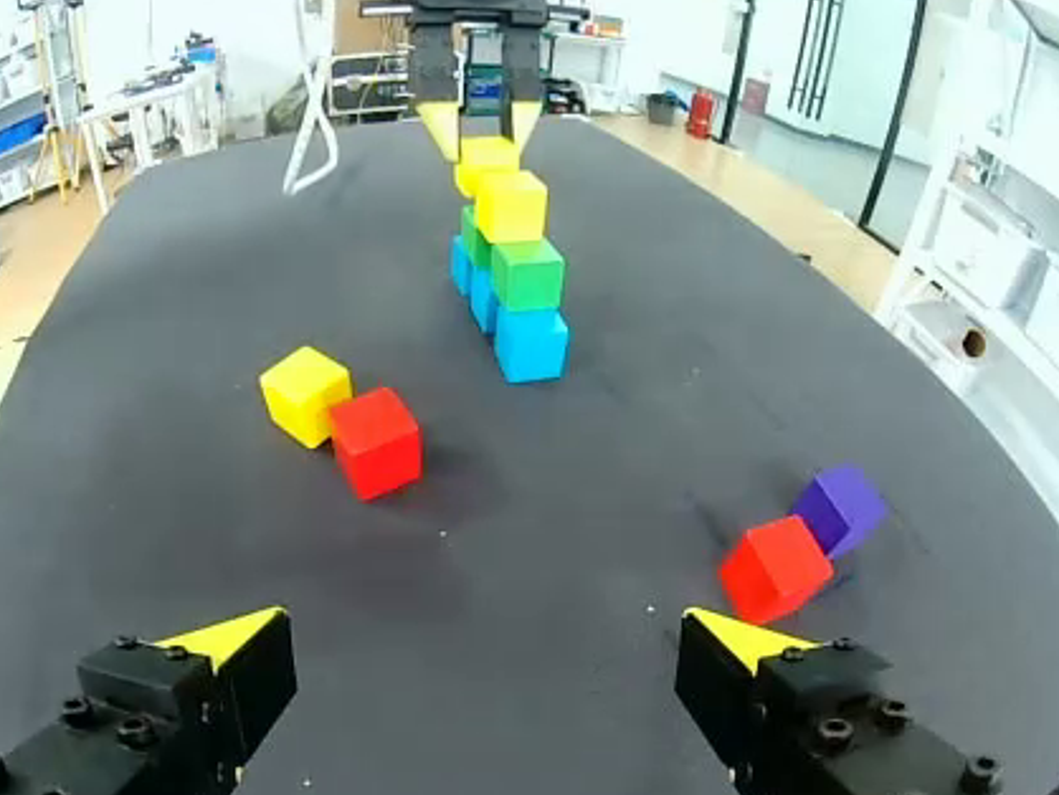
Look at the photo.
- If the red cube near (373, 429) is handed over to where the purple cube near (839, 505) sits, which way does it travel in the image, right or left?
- right
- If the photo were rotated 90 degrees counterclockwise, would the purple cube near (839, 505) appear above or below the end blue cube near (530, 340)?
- above
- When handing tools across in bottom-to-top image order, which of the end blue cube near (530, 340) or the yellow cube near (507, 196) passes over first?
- the end blue cube
